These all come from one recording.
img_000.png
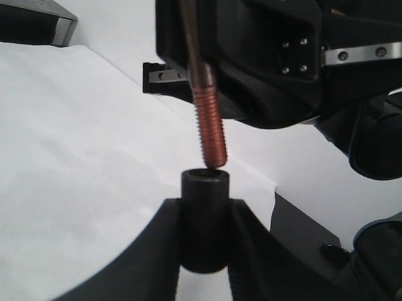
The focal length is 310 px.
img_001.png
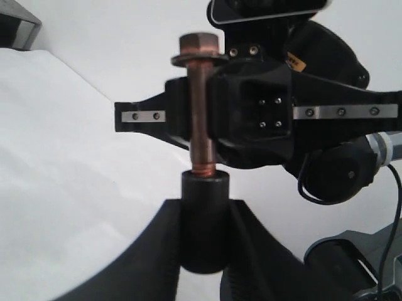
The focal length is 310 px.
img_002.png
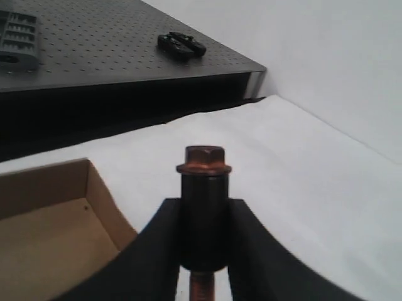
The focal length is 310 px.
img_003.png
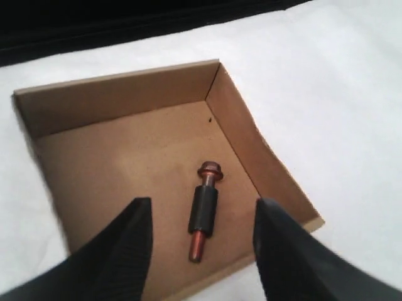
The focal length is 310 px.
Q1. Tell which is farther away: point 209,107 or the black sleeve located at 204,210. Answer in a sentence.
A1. I'd go with point 209,107.

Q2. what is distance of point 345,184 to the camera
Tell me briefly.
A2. Looks like 0.292 m.

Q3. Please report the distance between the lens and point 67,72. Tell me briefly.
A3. 0.267 m or so.

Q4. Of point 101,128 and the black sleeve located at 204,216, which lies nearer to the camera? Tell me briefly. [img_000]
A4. The black sleeve located at 204,216.

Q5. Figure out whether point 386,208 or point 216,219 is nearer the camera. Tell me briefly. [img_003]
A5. Point 216,219, by the look of it.

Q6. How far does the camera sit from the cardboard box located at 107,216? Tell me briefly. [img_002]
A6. Approximately 0.313 m.

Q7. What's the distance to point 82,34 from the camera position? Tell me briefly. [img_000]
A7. Estimated at 0.807 m.

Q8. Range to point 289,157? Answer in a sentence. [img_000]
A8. I'd say 0.698 m.

